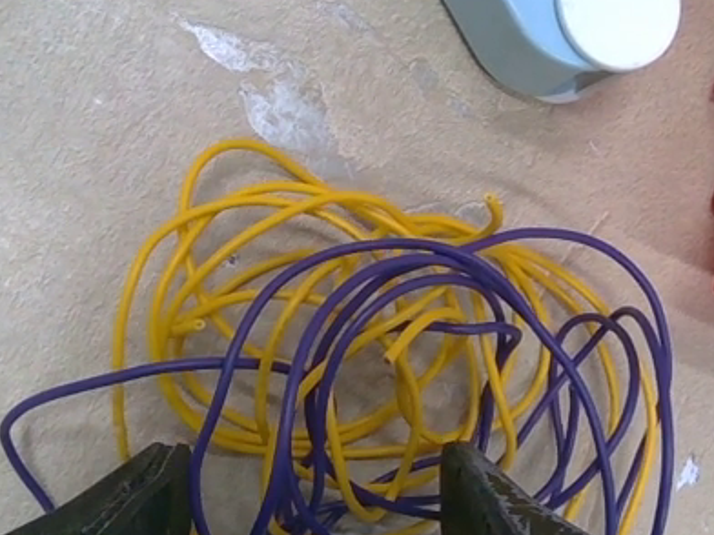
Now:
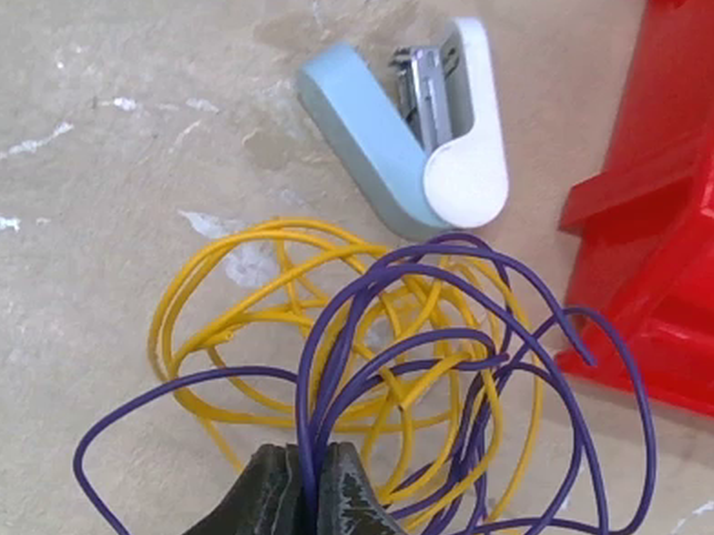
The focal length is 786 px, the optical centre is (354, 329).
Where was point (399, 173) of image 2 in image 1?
out of view
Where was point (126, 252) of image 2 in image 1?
[99, 78]
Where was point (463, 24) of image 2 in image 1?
out of view
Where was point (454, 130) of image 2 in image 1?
out of view
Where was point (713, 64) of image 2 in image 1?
out of view
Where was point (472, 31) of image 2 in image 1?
out of view
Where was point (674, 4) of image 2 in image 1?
out of view
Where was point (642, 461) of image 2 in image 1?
out of view
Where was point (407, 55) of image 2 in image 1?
out of view
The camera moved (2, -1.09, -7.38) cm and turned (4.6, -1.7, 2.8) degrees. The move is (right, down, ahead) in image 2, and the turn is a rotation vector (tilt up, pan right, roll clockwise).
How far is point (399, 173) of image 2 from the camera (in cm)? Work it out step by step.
Same point in image 1: out of view, so can't triangulate
Depth by eye ≈ 22.3 cm
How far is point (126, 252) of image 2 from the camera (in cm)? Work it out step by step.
Same point in image 1: (99, 78)
Lens distortion: small
Without the rotation = (99, 78) rotated by (-4.6, 1.7, -2.8) degrees = (120, 160)
Shift in y = 160 - 252 = -92 px
Pixels from centre = 160 - 329 = -169 px
Depth = (focal length × move down - pixels from centre × move ahead) / shift = (786 × (-1.09) - (-169) × (-7.38)) / (-92) = (-856.74 - 1247.22) / (-92) = -2103.96 / (-92) = 22.9 cm
